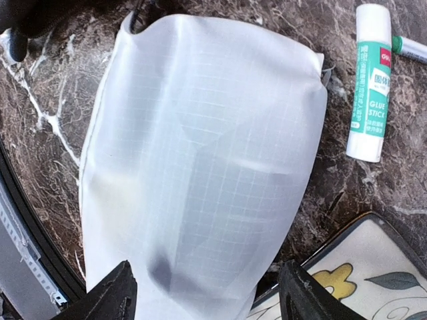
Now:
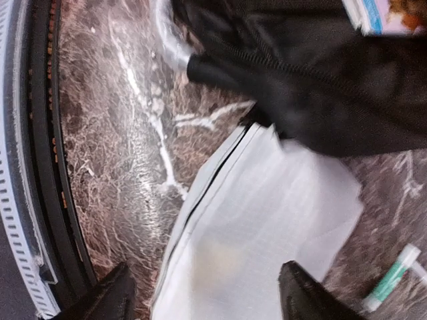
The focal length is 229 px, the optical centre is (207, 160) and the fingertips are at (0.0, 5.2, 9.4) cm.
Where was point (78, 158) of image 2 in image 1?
[8, 141]
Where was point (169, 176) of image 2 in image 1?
[38, 111]
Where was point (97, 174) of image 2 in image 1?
[16, 144]
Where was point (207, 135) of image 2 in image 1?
[43, 65]
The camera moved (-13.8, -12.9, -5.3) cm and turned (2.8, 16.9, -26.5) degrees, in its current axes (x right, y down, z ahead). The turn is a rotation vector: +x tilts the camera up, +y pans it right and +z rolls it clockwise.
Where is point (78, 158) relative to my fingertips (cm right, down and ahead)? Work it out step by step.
Match in image 1: (8, 141)
Lens distortion: too large to triangulate
Depth ≈ 18.4 cm
Right of the camera ≈ -11.6 cm
Down from the camera ≈ -0.2 cm
From the fingertips = (right, down, depth) − fingertips = (-11.6, -0.2, 18.4) − (0.0, 5.2, 9.4) = (-11.6, -5.4, 9.0) cm
If I closed now, would that point be between the fingertips? no
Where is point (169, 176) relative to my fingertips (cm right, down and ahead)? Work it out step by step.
Match in image 1: (38, 111)
Lens distortion: too large to triangulate
Depth ≈ 18.1 cm
Right of the camera = (x − centre x) × depth / focal length = (169 − 207) × 18.1 / 229 = -3.0 cm
Down from the camera = (y − centre y) × depth / focal length = (176 − 160) × 18.1 / 229 = 1.3 cm
From the fingertips = (right, down, depth) − fingertips = (-3.0, 1.3, 18.1) − (0.0, 5.2, 9.4) = (-3.0, -3.9, 8.7) cm
If I closed now, would that point be between the fingertips? no
